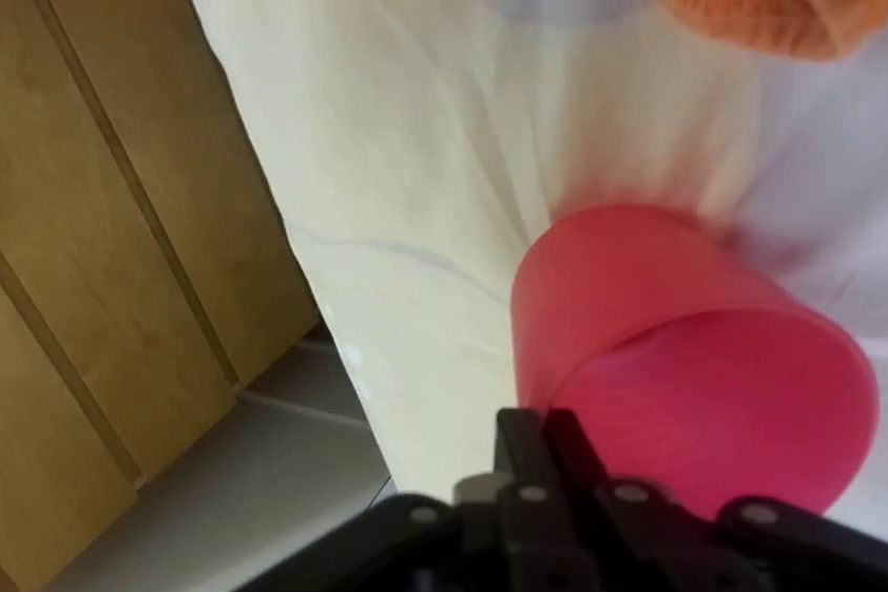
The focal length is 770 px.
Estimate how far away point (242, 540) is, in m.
1.161
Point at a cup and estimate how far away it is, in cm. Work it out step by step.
Position in the image: (619, 274)
Opposite edges: (526, 253), (846, 486)
Apparent span = √((846 − 526)² + (486 − 253)²) = 396 px
Actual span ≈ 9.7 cm
Distance from the camera = focal length × actual span / apparent span = 770 × 9.7 / 396 = 18.9 cm
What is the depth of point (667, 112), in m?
0.187
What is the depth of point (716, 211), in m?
0.195
